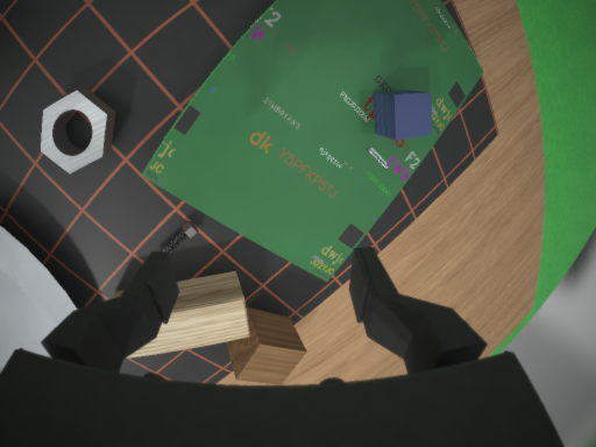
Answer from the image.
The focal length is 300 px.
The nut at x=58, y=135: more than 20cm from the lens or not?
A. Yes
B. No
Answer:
B. No
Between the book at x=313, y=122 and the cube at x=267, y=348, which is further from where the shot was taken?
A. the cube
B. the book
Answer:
A. the cube
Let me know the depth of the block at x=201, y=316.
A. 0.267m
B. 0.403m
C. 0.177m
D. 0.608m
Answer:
C. 0.177m
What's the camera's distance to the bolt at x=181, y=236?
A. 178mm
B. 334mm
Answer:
A. 178mm
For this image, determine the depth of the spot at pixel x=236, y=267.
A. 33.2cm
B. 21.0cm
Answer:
B. 21.0cm
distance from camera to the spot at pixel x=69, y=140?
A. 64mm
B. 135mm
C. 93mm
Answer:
B. 135mm
